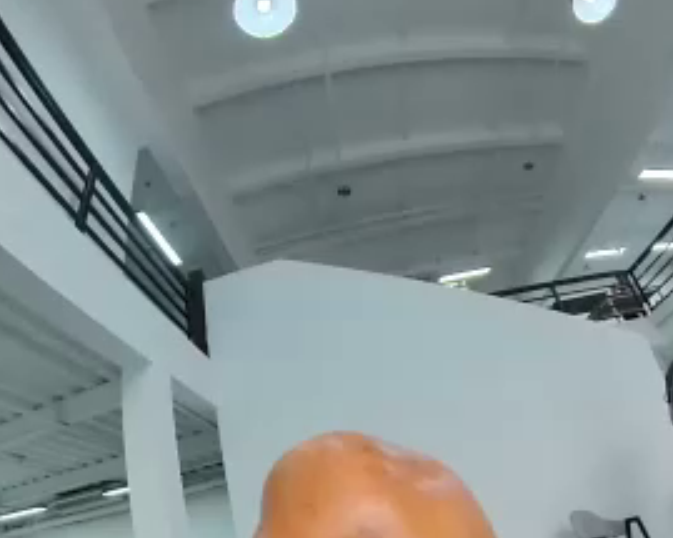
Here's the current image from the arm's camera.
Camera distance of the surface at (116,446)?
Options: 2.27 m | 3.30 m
3.30 m

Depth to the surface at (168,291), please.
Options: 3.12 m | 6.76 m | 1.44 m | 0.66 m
3.12 m

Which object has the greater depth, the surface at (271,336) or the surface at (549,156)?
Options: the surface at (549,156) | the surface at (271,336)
the surface at (549,156)

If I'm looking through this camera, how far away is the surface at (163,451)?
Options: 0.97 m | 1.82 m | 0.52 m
1.82 m

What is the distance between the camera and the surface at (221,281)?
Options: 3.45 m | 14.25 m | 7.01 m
3.45 m

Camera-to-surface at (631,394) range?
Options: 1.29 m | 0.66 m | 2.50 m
2.50 m

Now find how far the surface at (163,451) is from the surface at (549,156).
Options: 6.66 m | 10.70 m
6.66 m

